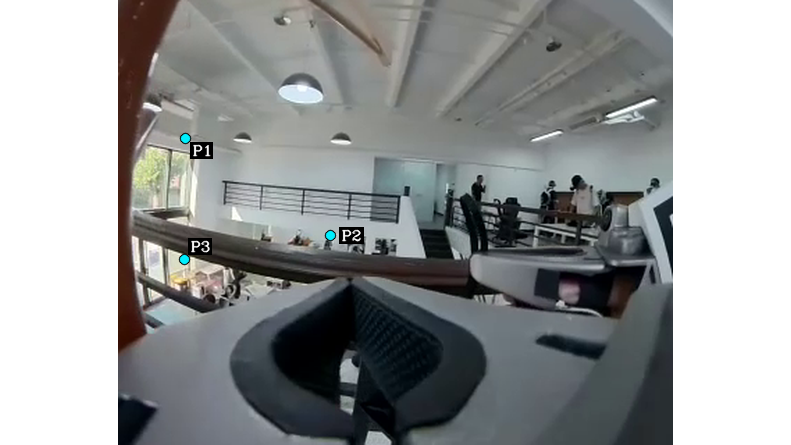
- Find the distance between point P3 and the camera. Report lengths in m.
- about 3.88m
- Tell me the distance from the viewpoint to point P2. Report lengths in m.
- about 5.87m
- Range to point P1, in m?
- about 2.99m
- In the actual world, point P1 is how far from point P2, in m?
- about 4.60m
